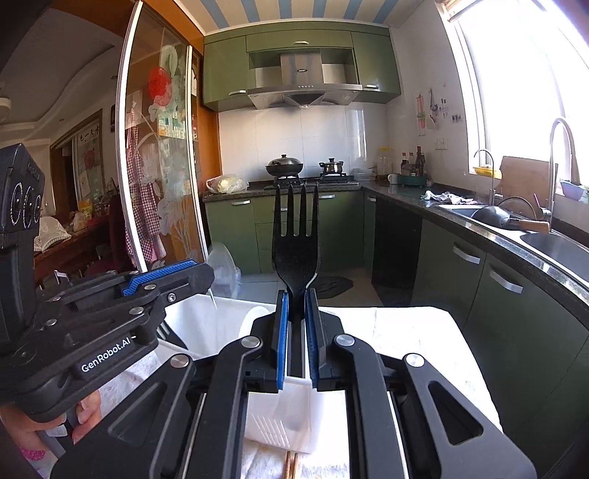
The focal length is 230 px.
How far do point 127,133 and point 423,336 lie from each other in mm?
1325

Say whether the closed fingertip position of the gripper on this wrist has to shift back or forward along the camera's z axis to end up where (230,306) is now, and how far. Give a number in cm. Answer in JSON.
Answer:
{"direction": "forward", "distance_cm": 4.0}

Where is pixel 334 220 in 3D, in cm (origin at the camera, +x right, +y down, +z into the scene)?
(32.9, -18.2, 174.8)

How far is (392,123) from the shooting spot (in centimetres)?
186.1

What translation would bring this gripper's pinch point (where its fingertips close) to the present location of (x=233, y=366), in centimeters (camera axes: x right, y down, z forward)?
(-2.0, 0.4, -6.4)

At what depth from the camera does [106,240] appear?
1.574 m

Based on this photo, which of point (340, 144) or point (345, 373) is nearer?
point (345, 373)

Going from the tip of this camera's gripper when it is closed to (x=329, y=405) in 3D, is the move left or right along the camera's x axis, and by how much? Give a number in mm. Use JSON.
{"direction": "right", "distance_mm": 42}

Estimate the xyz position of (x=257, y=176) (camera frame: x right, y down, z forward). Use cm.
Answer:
(-35.2, -66.5, 217.2)

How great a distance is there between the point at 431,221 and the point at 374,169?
1.542 metres

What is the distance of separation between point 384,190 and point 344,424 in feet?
4.686

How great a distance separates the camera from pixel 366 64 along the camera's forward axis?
143.9 cm

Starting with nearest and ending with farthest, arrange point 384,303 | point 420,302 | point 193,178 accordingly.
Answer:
point 420,302
point 384,303
point 193,178

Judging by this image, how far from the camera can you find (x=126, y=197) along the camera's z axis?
82.1 centimetres

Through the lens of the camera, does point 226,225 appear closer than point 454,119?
No

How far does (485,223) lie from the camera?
0.600 metres

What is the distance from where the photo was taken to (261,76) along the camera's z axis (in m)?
1.808

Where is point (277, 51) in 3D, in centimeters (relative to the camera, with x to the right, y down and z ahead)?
(-12.9, -167.3, 144.7)

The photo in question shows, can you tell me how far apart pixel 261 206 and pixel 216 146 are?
89.6 cm

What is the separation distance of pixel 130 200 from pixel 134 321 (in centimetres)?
106.9

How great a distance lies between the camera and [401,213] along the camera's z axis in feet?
3.404

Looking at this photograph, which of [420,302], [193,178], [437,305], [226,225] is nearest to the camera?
[437,305]

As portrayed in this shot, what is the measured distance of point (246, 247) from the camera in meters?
1.845

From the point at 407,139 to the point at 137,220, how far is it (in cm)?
216.0

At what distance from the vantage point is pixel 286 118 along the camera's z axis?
6.499 feet

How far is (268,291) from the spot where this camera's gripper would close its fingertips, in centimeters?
173.3
